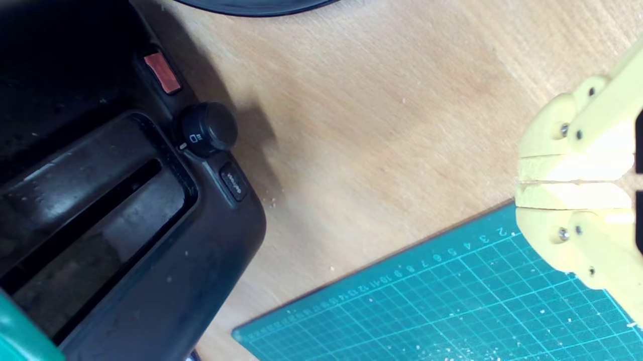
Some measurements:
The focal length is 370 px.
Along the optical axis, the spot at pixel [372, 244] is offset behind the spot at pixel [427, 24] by 11.5cm.
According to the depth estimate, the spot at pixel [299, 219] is 36.1cm from the camera.
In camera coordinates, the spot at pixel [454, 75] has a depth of 24.1cm.
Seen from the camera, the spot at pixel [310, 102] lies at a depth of 28.7cm.
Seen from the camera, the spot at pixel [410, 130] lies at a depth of 27.2cm.
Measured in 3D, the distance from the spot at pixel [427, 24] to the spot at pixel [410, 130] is 7.1cm.
